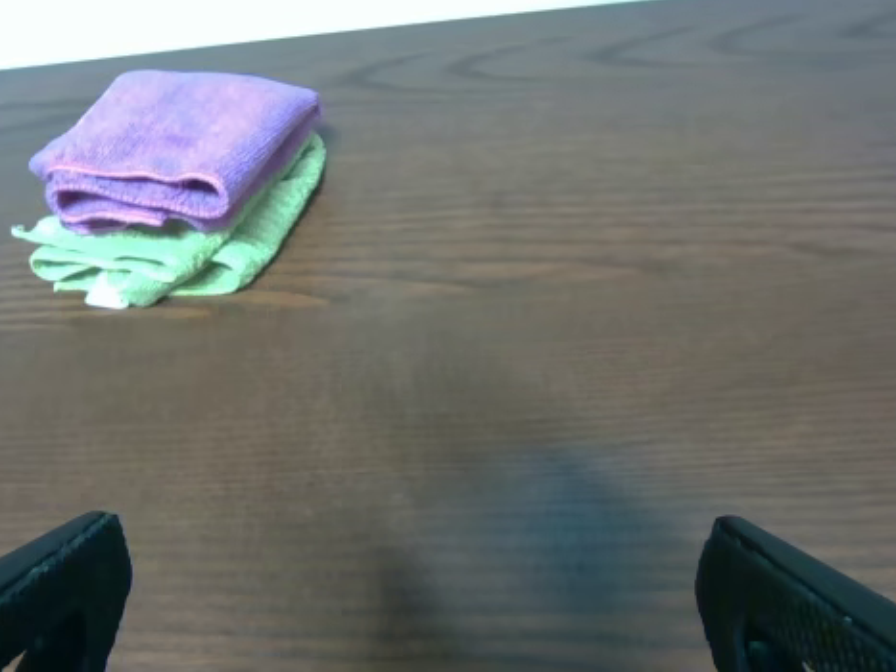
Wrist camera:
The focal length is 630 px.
Judging by the image, which way, down or up, should the lime-green cloth near (137, 265) go to reach the purple cloth near (183, 141)?
up
Is the robot hand farther left than the purple cloth near (183, 141)? Reply YES or NO.
NO
which way from the gripper is the lime-green cloth near (137, 265) in the image, left or right?
left
